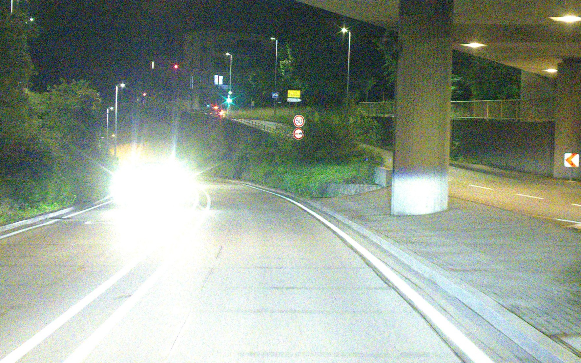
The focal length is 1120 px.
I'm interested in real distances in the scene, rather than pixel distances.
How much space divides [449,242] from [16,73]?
10994 millimetres

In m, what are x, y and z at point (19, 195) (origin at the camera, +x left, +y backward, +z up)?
(7.07, -29.33, -0.36)

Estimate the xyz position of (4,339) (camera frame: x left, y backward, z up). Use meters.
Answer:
(2.44, -9.61, -1.34)

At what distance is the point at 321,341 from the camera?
9567 mm

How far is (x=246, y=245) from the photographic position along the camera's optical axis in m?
20.1

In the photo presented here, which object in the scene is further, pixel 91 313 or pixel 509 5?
pixel 509 5

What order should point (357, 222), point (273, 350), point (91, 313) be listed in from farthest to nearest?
1. point (357, 222)
2. point (91, 313)
3. point (273, 350)

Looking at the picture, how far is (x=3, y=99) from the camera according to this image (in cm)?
2393

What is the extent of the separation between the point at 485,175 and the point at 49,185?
24.7 m

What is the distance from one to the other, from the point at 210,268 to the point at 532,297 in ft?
18.6

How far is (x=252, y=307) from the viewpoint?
11.7 m

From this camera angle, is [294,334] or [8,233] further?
[8,233]

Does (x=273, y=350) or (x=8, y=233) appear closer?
(x=273, y=350)

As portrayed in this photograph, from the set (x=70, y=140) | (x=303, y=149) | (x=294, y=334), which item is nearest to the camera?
(x=294, y=334)

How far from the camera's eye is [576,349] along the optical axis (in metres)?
8.33

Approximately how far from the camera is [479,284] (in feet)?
41.6

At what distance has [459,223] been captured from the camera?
2320 cm

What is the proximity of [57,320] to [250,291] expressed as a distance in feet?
9.82

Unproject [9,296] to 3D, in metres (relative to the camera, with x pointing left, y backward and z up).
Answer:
(3.14, -12.56, -1.27)

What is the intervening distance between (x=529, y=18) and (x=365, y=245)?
13515 millimetres

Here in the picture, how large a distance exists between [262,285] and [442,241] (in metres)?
5.99

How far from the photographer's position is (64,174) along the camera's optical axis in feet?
101

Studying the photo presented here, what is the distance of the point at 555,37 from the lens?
36.8 meters
